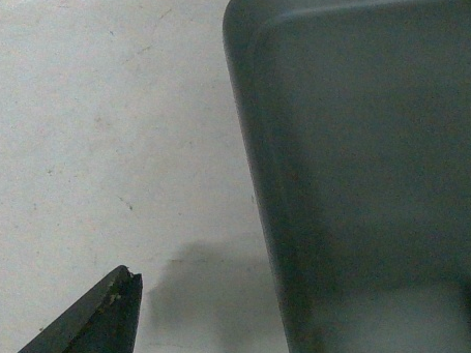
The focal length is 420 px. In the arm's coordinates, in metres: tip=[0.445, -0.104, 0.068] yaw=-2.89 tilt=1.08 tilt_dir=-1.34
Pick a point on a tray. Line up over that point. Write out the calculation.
Tray: pixel (424, 131)
Going straight down, the gripper lands at: (299, 279)
Error right in the image ≈ 0.042 m
Error up in the image ≈ 0.047 m
Image right, in the arm's axes = (cos(yaw), sin(yaw)) = (cos(-2.89), sin(-2.89)) = (-0.969, -0.249)
Image up, in the arm's axes = (-sin(yaw), cos(yaw)) = (0.249, -0.969)
Move = error right × image right + error up × image up = 0.042 × (-0.969, -0.249) + 0.047 × (0.249, -0.969) = (-0.029, -0.056) m
Target = tip + move = (0.445, -0.104) + (-0.029, -0.056) = (0.416, -0.160) m
Length of the move = √((-0.029)² + (-0.056)²) = 0.063 m
Lined up before moving (within 0.02 m)? 0.063 ≥ 0.02, so no
